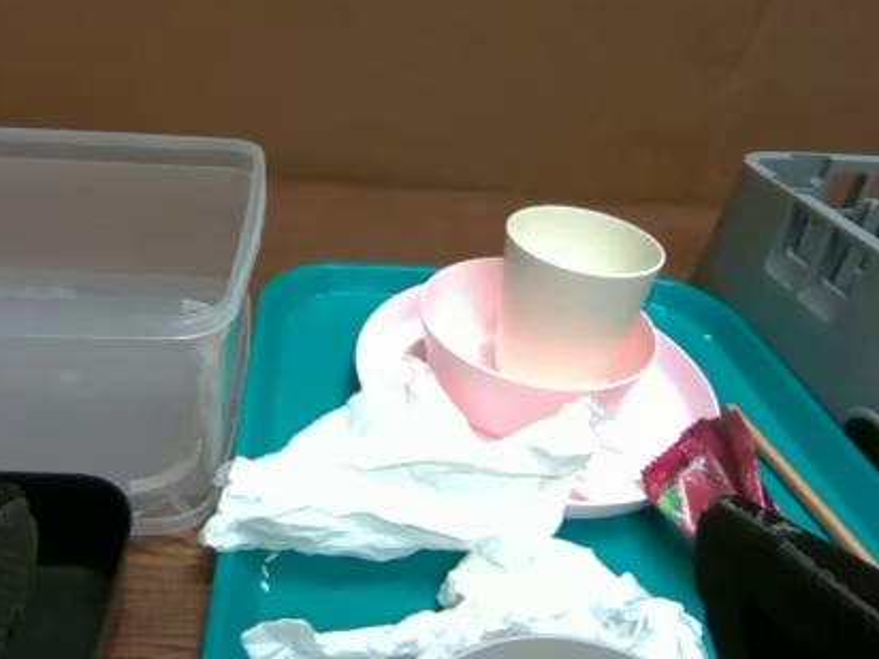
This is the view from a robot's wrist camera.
Q: In which direction and by how much should the end effector translate sideways to align with the pink bowl near (464, 372)? No need to be exact.
A: 4 centimeters to the right
Q: Is the cup near (581, 286) sitting left or right of the fingertips?
A: right
Q: How far does the hand need to go straight ahead to be even with the pink bowl near (464, 372)? No need to be exact.
A: 20 centimeters
Q: Please estimate how far the cup near (581, 286) lies ahead of the gripper tips along its pointing axis. No need to be exact.
A: 21 centimeters
